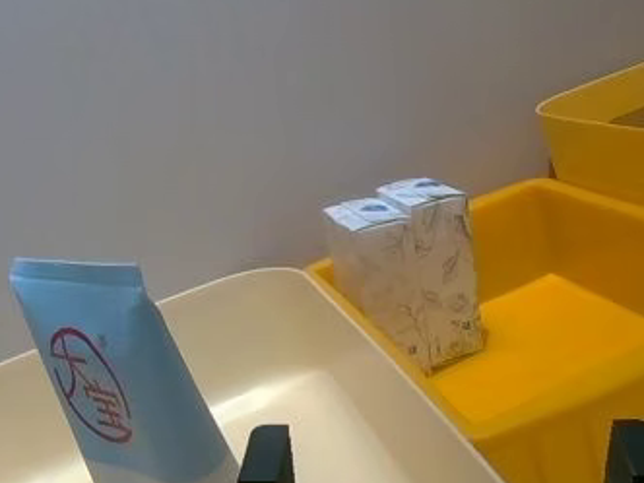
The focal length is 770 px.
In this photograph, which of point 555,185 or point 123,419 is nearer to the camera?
point 123,419

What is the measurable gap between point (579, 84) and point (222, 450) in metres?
0.40

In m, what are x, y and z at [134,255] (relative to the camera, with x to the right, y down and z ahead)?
(-0.109, 0.009, 0.470)

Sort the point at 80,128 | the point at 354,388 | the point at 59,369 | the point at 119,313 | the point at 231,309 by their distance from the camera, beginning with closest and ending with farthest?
the point at 119,313, the point at 59,369, the point at 354,388, the point at 80,128, the point at 231,309

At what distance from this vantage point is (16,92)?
434 mm

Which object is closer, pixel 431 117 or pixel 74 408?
pixel 74 408

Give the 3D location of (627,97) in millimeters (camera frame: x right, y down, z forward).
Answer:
(215, -102, 524)

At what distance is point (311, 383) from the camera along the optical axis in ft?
1.56

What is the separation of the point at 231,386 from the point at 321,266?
9.5 centimetres

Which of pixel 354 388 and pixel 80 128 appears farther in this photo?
pixel 80 128

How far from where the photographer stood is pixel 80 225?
458 mm

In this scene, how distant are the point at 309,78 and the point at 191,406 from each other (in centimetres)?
29.3

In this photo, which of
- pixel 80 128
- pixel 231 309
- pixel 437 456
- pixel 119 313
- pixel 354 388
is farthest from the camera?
pixel 231 309

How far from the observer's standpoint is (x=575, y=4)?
50.5cm

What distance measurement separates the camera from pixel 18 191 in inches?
17.55

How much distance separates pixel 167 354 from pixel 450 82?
0.34 metres

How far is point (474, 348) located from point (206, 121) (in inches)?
8.09

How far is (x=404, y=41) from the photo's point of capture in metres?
0.48

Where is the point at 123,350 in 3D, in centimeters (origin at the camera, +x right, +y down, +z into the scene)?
(-5.3, 2.9, 21.1)

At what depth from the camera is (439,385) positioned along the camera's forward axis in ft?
1.40

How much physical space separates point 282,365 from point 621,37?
1.057ft

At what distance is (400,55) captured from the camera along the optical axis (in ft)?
1.59

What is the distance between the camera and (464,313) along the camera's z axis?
1.439 ft
